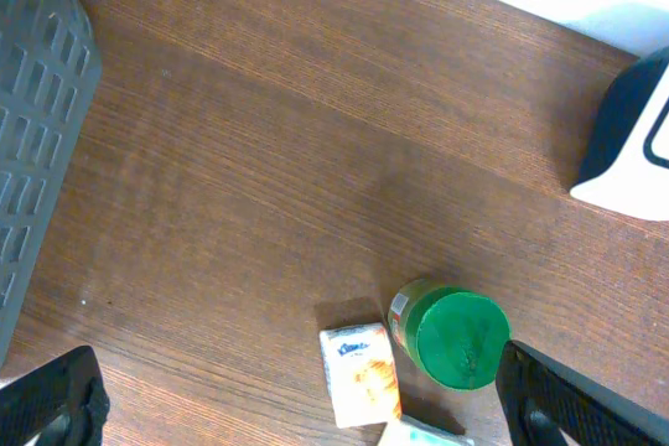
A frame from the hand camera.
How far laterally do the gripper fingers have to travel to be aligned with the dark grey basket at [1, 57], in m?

0.164 m left or so.

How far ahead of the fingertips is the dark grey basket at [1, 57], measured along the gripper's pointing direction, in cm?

Approx. 16.4 cm.

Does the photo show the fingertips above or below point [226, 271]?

In the photo, the fingertips are below point [226, 271].

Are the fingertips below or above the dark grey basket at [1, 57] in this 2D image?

In the 2D image, the fingertips are below the dark grey basket at [1, 57].

